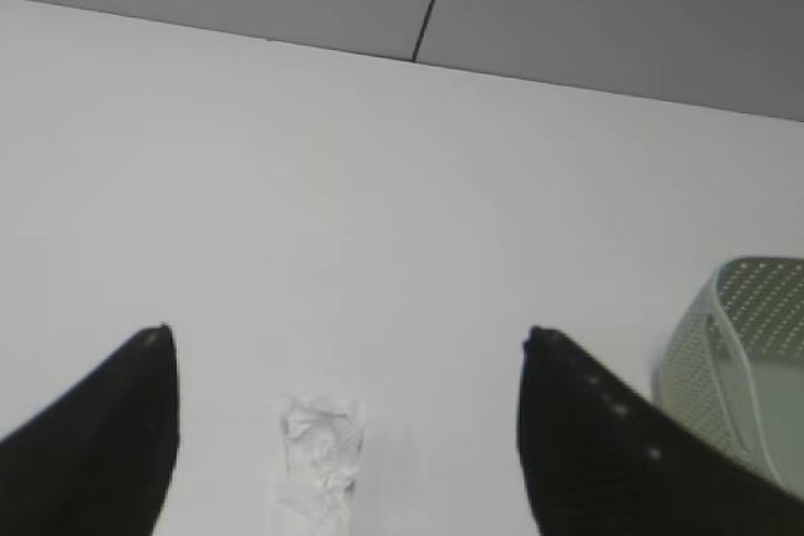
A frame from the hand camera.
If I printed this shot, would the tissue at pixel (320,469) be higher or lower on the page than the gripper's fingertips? Lower
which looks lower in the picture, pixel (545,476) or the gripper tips Pixel (545,476)
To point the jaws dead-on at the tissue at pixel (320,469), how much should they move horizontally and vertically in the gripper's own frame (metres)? Left 0.011 m, down 0.177 m
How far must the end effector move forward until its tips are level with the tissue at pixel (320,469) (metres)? 0.182 m
